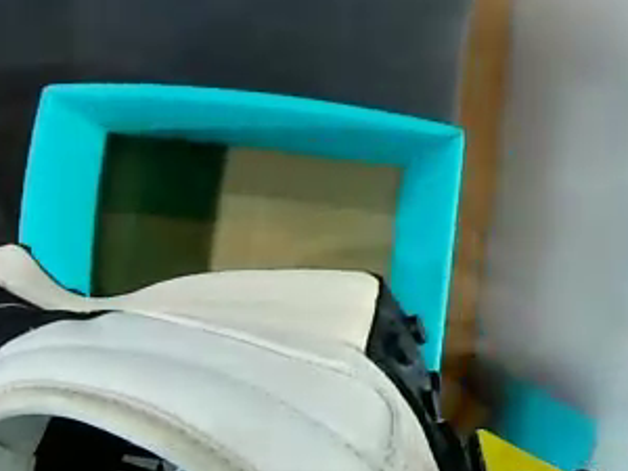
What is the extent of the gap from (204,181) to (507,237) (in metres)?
0.906

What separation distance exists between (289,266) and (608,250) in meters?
0.620

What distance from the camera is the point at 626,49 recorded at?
647mm

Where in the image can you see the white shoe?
[220,449]

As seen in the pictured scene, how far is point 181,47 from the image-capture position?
40.3cm

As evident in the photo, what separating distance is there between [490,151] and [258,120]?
40.83 inches

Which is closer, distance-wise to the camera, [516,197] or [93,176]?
[93,176]

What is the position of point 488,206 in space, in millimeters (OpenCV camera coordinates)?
(490, -88, 1176)

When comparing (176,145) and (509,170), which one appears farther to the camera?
(509,170)

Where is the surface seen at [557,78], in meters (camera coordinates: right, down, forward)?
(0.557, -0.395, 0.892)

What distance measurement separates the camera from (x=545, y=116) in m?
0.943

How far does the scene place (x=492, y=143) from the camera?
3.869 feet

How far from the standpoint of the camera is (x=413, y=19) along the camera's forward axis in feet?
1.375

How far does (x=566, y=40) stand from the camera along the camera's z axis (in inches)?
34.18

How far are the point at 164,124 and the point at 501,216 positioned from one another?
1.009m

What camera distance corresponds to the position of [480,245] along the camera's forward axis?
3.852ft

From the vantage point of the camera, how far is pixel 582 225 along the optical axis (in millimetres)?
762

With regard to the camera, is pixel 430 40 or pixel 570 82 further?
pixel 570 82
